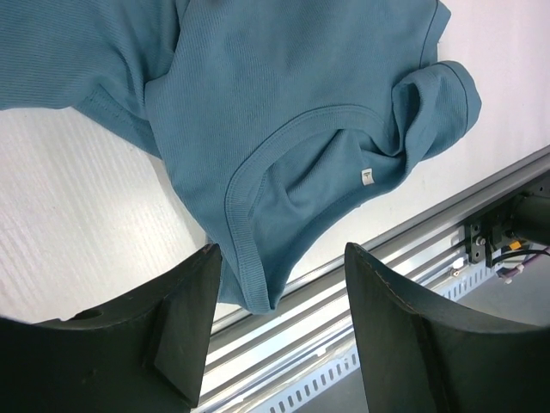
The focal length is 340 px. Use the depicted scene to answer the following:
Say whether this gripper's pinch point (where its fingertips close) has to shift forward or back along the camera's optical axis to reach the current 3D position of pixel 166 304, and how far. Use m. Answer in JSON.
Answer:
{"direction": "back", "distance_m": 0.066}

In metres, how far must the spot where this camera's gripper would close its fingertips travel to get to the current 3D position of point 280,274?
0.15

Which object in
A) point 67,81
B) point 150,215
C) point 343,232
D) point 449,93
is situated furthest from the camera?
point 343,232

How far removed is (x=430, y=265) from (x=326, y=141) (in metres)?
0.24

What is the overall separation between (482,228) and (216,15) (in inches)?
16.10

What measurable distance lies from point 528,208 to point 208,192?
1.363ft

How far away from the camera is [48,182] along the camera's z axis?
0.716 feet

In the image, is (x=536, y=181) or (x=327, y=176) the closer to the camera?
(x=327, y=176)

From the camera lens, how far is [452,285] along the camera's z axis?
1.464 feet

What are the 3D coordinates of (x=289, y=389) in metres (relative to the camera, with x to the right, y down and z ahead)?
(0.011, 0.198, 0.363)

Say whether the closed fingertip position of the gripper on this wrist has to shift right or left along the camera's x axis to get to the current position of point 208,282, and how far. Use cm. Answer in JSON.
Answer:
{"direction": "left", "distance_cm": 2.7}

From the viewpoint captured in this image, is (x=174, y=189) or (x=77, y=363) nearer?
(x=77, y=363)

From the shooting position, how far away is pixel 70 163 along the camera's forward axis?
221 millimetres

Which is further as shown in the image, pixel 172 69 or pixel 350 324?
pixel 350 324

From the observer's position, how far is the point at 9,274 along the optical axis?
0.22 metres

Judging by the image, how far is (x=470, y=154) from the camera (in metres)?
0.40

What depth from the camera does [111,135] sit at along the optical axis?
0.746 feet

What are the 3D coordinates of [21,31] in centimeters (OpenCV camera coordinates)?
(-13.8, -9.4, 17.9)

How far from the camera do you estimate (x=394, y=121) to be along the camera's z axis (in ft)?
1.02

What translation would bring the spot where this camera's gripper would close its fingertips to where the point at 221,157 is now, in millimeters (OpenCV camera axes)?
(-44, -55, 98)

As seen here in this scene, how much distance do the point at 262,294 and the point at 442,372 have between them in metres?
0.21

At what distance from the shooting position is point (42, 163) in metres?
0.21

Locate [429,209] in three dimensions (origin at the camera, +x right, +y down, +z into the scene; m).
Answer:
(0.177, 0.003, 0.396)

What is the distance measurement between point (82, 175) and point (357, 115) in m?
0.21

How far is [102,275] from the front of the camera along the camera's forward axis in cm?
24.9

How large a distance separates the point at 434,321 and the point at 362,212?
11.36 inches

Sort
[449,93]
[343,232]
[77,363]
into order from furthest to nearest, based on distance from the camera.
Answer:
[343,232] → [449,93] → [77,363]
